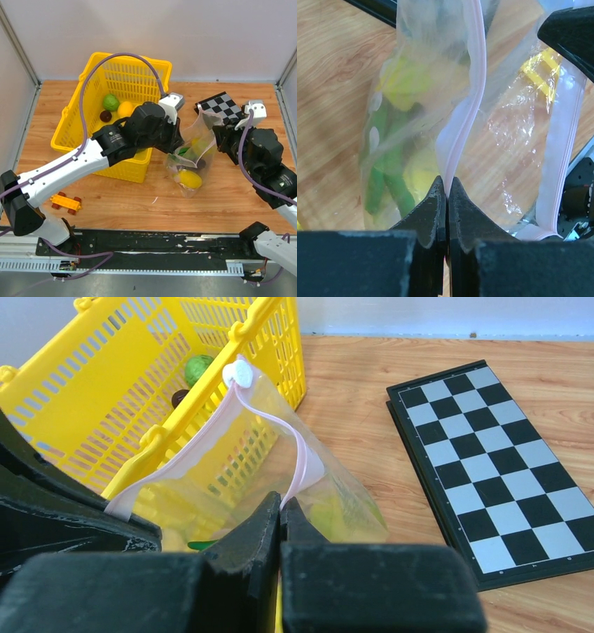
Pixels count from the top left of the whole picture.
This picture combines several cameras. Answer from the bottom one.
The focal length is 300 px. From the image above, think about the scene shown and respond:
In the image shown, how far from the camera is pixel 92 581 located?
3.2cm

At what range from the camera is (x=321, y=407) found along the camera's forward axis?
55.3 centimetres

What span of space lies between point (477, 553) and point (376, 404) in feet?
0.928

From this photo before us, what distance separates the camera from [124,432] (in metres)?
0.555

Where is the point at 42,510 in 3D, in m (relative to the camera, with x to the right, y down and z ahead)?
(-0.120, 0.022, 0.142)

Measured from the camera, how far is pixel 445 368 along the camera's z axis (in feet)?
1.739

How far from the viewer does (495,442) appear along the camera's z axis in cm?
40.5

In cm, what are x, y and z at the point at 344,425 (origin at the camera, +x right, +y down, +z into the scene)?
(8.7, -6.6, 52.3)

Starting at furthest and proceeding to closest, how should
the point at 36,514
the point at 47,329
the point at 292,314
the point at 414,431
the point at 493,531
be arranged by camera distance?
the point at 47,329
the point at 414,431
the point at 292,314
the point at 493,531
the point at 36,514

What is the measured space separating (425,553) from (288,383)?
1.567 feet

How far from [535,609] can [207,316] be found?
64.5cm

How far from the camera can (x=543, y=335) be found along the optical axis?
1.707 ft

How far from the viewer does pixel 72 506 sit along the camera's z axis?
0.509ft

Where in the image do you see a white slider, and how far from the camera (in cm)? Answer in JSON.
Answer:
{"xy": [237, 371], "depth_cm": 16.6}

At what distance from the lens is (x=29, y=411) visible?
0.429 metres

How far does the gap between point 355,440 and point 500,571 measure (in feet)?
0.870

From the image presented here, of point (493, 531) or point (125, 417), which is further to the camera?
point (125, 417)

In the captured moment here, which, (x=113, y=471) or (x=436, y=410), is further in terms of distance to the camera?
(x=113, y=471)
